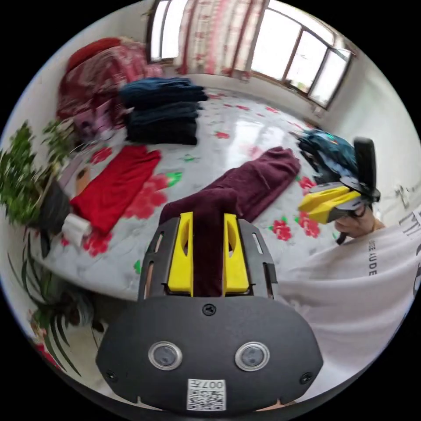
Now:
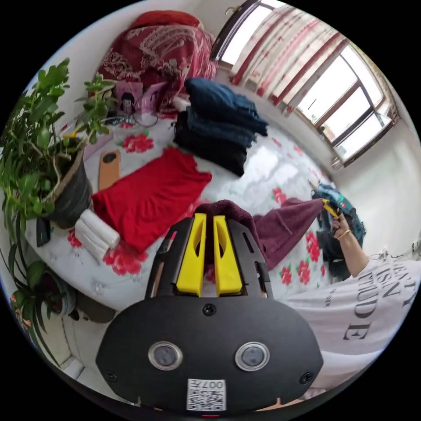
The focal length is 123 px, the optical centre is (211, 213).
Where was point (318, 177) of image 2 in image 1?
[302, 128]
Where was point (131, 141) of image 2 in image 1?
[96, 156]
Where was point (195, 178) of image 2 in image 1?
[145, 159]
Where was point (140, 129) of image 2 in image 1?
[101, 144]
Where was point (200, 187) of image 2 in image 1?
[151, 165]
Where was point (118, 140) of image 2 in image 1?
[86, 159]
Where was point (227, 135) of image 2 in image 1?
[168, 114]
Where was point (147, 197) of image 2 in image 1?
[107, 189]
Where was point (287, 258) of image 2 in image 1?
[278, 209]
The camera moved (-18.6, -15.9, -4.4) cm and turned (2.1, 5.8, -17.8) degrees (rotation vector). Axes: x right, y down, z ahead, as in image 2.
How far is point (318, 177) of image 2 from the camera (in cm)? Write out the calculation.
Match in image 1: (302, 128)
Lens distortion: too large to triangulate
Depth by eye ≈ 139.5 cm
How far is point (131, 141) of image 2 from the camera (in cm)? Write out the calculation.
Match in image 1: (96, 156)
Lens distortion: too large to triangulate
Depth by eye ≈ 49.0 cm
